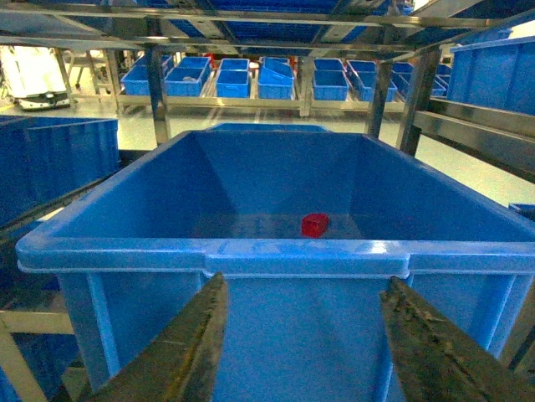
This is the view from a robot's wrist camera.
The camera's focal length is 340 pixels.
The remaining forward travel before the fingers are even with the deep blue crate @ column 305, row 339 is 7 centimetres.
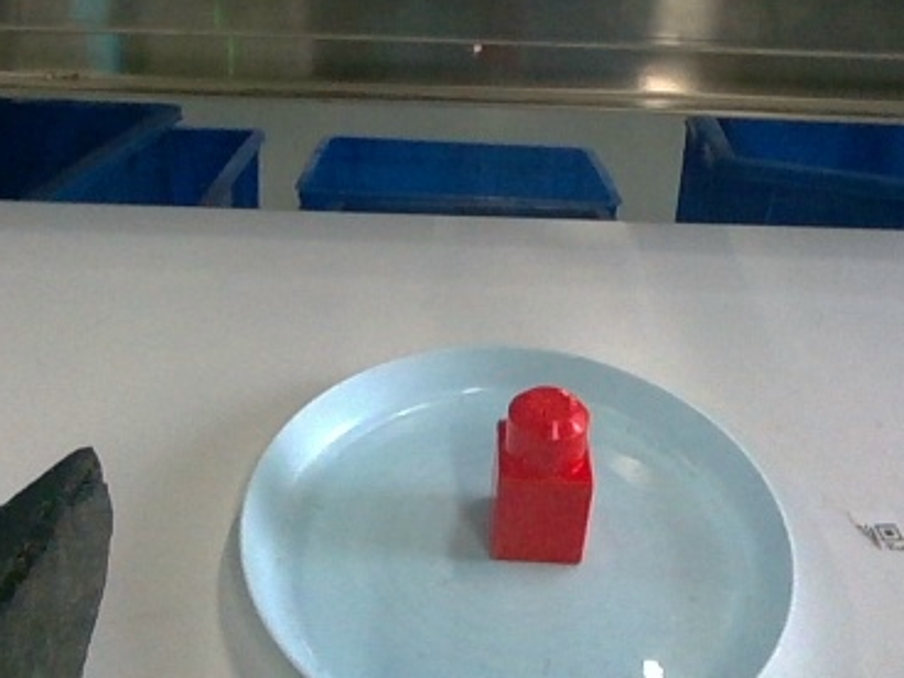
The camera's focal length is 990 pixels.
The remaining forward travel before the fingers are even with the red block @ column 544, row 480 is 16 centimetres.
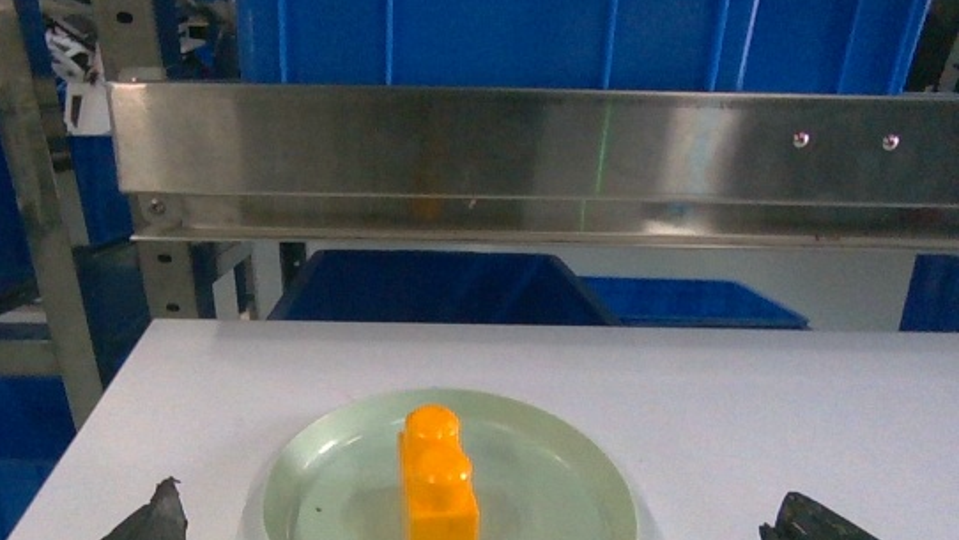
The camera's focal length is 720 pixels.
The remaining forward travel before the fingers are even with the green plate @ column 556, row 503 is 21 centimetres.
